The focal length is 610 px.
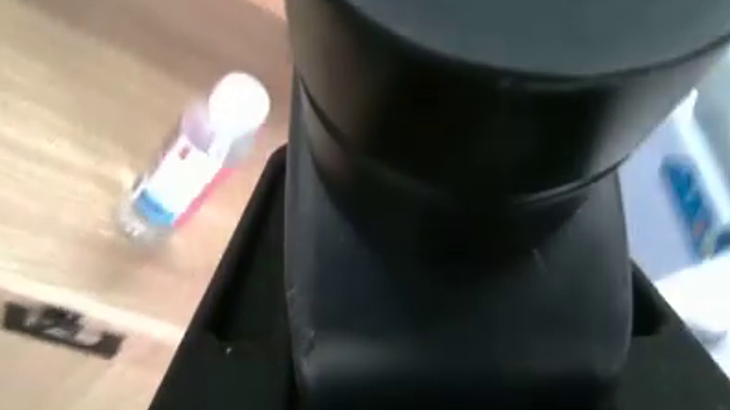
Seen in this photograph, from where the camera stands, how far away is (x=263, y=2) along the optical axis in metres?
0.768

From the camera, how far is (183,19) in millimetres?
701

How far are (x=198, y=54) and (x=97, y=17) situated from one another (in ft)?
0.379

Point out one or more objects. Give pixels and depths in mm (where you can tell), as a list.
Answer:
- black container (531, 24)
- bottle (193, 159): 434 mm

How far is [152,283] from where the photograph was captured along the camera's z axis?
0.540 metres

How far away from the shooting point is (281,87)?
2.505 feet

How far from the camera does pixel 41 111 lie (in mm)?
538

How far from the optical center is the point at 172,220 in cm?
50.2

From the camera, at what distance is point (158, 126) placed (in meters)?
0.615

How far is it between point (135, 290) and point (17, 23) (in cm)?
28.2

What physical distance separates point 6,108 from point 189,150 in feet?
0.705

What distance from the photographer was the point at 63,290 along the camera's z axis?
48.6 centimetres

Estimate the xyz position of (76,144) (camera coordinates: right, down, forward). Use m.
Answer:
(-0.265, -0.056, 0.547)

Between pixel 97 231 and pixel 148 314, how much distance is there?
86mm

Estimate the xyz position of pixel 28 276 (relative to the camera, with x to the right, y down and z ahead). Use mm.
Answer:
(-267, 56, 473)
